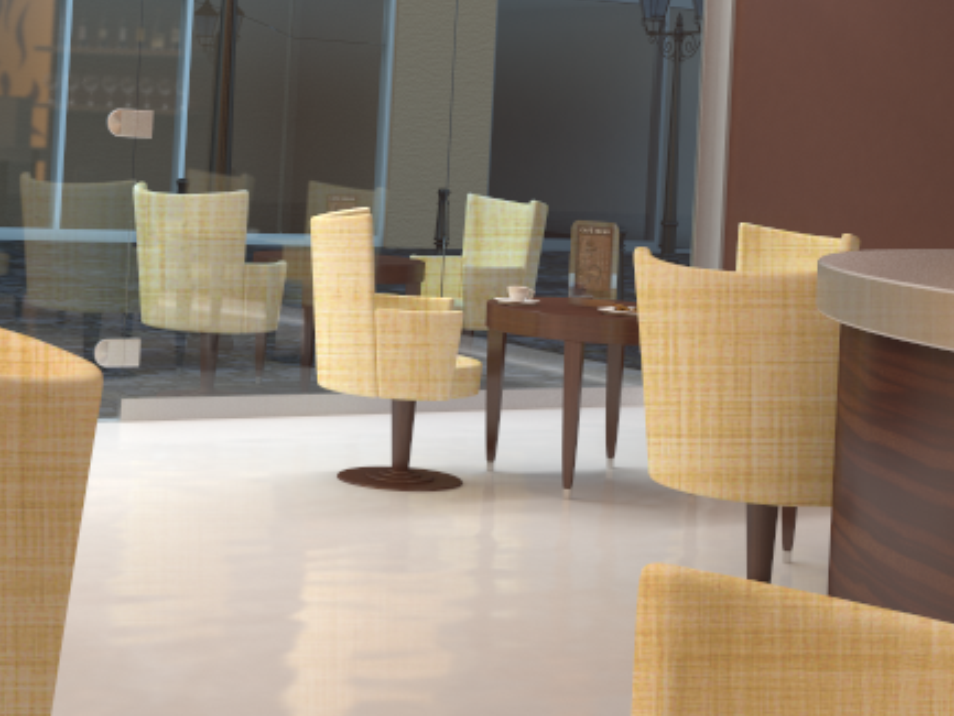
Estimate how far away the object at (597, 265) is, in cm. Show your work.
Edges: (596, 221), (592, 300)
Actual size: about 30.9 cm
Size in pixels = sqrt((596 - 592)^2 + (300 - 221)^2) = 79 px
Focal length: about 1950 px
Distance = focal length * actual size / size in pixels = 1950 * 30.9 / 79 = 762.7 cm
